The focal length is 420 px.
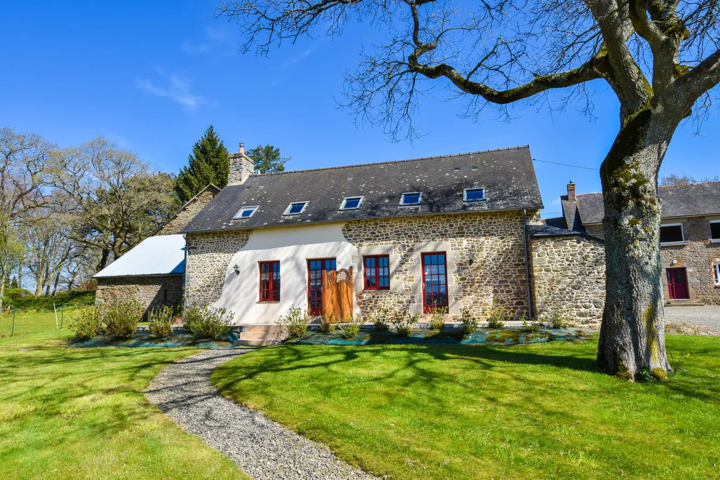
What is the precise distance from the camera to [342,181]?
50.2 feet

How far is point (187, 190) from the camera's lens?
29.7m

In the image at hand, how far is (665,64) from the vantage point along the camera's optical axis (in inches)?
219

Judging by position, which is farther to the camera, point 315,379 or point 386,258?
point 386,258

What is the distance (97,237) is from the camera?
2643 cm

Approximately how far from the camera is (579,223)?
1979 centimetres

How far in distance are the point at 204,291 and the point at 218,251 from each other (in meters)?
1.42

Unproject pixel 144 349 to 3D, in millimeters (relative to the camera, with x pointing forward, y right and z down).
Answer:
(10003, -5166, 2627)

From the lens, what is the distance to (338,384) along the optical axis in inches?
236

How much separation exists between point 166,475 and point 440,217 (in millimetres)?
9991

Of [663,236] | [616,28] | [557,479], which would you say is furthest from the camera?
[663,236]

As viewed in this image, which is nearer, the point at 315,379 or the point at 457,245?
the point at 315,379

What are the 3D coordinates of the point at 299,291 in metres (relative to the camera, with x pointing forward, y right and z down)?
(13.14, -1.90, 1.61)

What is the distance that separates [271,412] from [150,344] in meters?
6.90

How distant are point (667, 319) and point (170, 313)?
53.9 ft

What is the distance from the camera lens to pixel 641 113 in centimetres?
576

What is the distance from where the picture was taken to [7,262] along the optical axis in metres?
22.3

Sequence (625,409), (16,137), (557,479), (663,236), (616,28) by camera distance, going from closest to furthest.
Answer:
(557,479) < (625,409) < (616,28) < (663,236) < (16,137)

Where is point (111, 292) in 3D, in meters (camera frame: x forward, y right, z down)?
(16.94, -10.08, 2.13)

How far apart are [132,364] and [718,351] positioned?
1034 cm

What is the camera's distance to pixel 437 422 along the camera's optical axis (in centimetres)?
444

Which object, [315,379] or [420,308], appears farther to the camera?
[420,308]

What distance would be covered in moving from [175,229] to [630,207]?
64.8 feet
